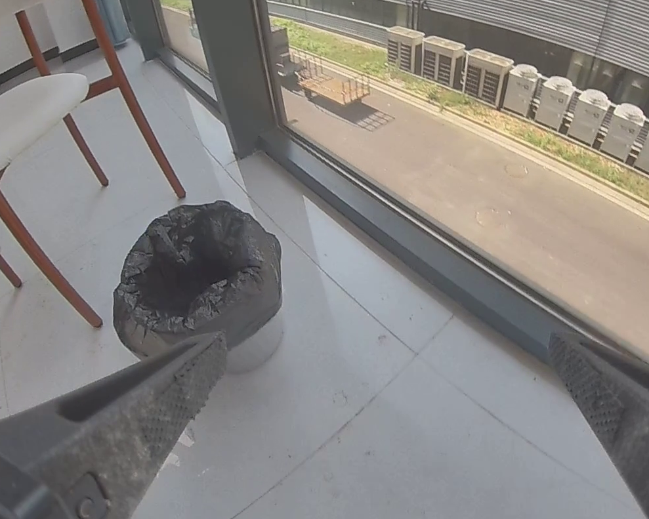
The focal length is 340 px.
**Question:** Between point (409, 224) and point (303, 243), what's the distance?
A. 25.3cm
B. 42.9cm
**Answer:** A

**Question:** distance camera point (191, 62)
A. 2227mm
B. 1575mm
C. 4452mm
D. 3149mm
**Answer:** B

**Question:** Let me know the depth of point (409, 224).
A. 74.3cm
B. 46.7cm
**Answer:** A

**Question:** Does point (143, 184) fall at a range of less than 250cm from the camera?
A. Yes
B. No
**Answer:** A

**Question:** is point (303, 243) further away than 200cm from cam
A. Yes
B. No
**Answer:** B

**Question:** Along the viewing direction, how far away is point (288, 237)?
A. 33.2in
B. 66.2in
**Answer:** A

